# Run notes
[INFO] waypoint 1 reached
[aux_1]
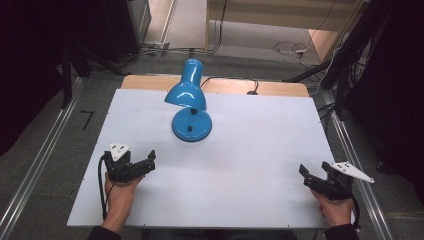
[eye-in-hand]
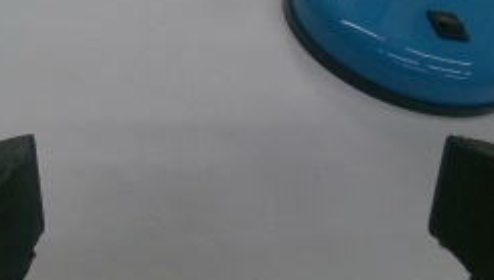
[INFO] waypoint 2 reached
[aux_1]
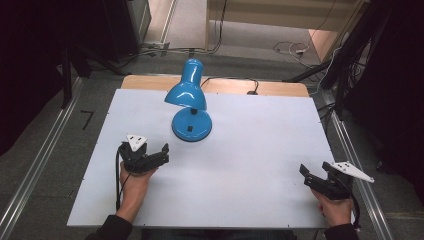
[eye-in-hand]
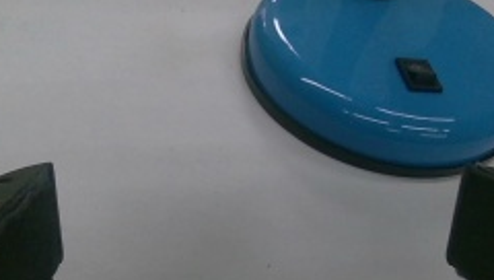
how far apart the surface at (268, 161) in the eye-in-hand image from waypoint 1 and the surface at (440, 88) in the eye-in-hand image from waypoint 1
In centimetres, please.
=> 9.4
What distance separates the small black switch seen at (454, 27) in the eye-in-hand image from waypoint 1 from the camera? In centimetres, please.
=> 23.3
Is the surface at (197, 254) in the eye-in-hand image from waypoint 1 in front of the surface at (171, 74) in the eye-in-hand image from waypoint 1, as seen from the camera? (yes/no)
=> yes
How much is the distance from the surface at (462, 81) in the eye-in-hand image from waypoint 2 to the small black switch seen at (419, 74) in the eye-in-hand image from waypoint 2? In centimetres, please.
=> 2.2
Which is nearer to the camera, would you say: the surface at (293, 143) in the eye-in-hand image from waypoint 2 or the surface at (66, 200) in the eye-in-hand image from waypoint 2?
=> surface at (66, 200) in the eye-in-hand image from waypoint 2
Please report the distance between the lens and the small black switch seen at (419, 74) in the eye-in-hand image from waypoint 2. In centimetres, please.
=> 20.6
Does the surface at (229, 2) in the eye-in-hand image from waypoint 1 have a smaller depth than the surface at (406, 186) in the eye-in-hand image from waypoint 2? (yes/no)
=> no
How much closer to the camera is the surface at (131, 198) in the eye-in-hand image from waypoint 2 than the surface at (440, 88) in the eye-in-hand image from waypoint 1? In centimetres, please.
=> 5.0
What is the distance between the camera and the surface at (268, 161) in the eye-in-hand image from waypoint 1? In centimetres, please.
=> 18.9
